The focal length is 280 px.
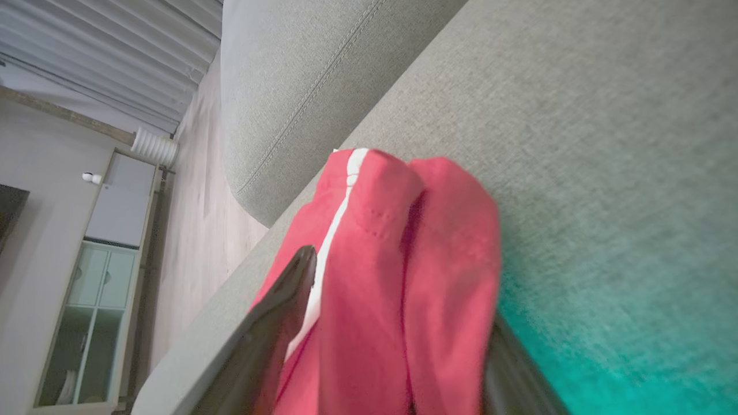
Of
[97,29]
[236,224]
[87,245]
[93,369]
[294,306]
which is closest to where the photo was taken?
[294,306]

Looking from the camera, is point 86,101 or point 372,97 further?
point 86,101

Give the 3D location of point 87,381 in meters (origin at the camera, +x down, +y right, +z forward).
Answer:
(0.833, -1.562, 1.490)

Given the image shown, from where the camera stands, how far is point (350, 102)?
0.33m

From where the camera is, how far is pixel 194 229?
1.72 meters

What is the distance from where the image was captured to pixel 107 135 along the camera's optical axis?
256.8 cm

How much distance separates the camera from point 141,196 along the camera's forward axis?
2.25m

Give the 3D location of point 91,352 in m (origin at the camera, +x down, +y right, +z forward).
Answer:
(0.704, -1.609, 1.570)

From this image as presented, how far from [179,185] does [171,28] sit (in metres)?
1.62

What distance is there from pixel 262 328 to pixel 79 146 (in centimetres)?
363.5

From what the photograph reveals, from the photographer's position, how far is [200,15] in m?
2.65

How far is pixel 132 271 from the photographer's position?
1901 millimetres

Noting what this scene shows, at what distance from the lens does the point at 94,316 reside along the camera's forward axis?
5.407ft

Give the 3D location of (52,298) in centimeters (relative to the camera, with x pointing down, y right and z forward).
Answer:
(44.5, -207.4, 175.3)

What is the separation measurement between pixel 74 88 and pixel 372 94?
13.381 ft

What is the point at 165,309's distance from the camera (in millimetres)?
1740

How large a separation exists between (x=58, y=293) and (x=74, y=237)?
47.3 cm

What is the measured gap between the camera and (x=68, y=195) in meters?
2.18

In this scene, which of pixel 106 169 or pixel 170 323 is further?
pixel 106 169

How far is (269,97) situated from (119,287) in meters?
2.14

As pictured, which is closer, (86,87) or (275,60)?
(275,60)

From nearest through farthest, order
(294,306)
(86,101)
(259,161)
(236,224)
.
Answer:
(294,306) → (259,161) → (236,224) → (86,101)

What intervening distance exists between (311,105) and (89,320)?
2.19m
